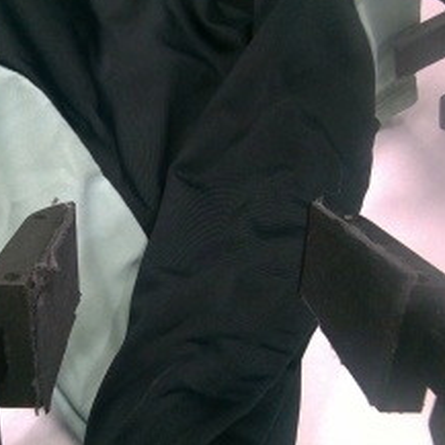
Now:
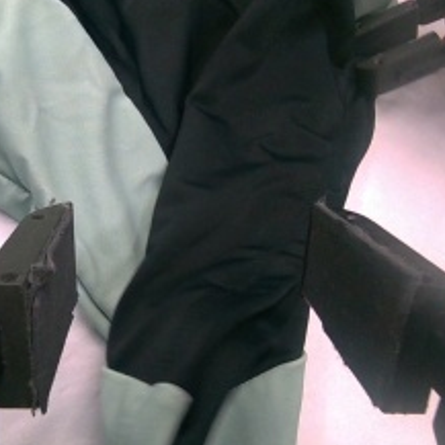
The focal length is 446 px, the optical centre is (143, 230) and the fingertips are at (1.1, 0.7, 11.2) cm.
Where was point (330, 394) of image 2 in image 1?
out of view
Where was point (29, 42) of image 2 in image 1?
[1, 131]
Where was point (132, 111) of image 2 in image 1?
[110, 193]
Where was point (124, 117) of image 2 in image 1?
[101, 202]
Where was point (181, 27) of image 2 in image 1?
[160, 95]
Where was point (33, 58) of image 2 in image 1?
[6, 149]
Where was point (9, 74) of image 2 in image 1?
out of view
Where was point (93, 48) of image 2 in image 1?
[68, 131]
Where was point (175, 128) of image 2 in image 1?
[156, 203]
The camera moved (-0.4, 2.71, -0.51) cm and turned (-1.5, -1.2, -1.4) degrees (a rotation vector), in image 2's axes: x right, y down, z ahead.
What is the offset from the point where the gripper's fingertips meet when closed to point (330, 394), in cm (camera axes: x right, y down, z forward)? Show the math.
Match in image 1: out of view, so can't triangulate
Estimated depth: about 15.9 cm
Right of the camera = (x - centre x) * depth / focal length = (330 - 143) * 15.9 / 446 = 6.7 cm
Down from the camera = (y - centre y) * depth / focal length = (394 - 230) * 15.9 / 446 = 5.8 cm
From the fingertips = (right, down, depth) - fingertips = (6.7, 5.8, 15.9) - (1.1, 0.7, 11.2) = (5.6, 5.1, 4.7) cm
Between the fingers? no
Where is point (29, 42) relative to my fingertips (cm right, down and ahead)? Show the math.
Match in image 1: (1, 131)
Lens distortion: small
Without the rotation = (1, 131) rotated by (1.5, 1.2, 1.4) degrees = (13, 116)
Parallax in y = 116 - 42 = 74 px
Pixels from centre = 116 - 230 = -114 px
Depth = (focal length * move down - pixels from centre * move ahead) / parallax = (446 * 2.71 - (-114) * (-0.51)) / 74 = (1208.66 - 58.14) / 74 = 1150.52 / 74 = 15.5 cm
Right of the camera = (x - centre x) * depth / focal length = (29 - 143) * 15.5 / 446 = -4.0 cm
Down from the camera = (y - centre y) * depth / focal length = (42 - 230) * 15.5 / 446 = -6.5 cm
From the fingertips = (right, down, depth) - fingertips = (-4.0, -6.5, 15.5) - (1.1, 0.7, 11.2) = (-5.1, -7.2, 4.3) cm
Between the fingers? no
